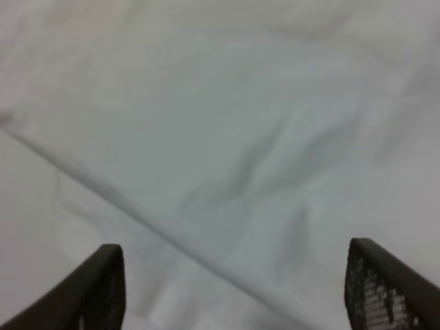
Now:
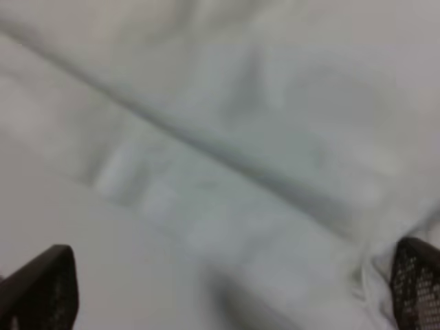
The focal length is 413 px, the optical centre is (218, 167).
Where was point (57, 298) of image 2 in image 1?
on the gripper
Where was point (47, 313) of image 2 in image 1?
on the gripper
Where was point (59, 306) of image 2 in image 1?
on the gripper
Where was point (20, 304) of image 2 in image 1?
on the gripper
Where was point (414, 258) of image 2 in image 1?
on the gripper
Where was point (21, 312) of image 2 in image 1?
on the gripper
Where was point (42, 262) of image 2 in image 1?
on the gripper
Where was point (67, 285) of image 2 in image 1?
on the gripper
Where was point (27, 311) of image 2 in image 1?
on the gripper
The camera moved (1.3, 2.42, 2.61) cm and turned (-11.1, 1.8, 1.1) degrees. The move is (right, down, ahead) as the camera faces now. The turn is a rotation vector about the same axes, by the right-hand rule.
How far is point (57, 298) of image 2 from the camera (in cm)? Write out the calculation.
In image 1: it moves with the camera, so can't triangulate
Estimated depth ≈ 10.7 cm
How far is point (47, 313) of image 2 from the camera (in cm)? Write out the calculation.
In image 1: it moves with the camera, so can't triangulate
Estimated depth ≈ 10.2 cm
